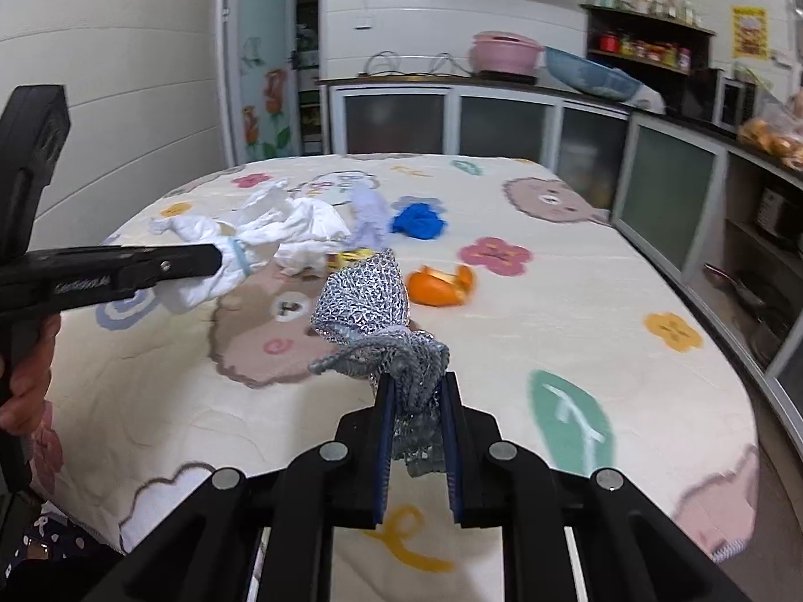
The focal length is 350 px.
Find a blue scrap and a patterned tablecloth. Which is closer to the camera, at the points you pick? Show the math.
Blue scrap: pixel (418, 222), depth ≈ 41.4 cm
Patterned tablecloth: pixel (533, 322), depth ≈ 29.7 cm
Depths: 29.7 < 41.4
Closer: patterned tablecloth
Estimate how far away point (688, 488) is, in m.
0.171
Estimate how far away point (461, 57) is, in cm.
162.3
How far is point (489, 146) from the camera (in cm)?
142.7
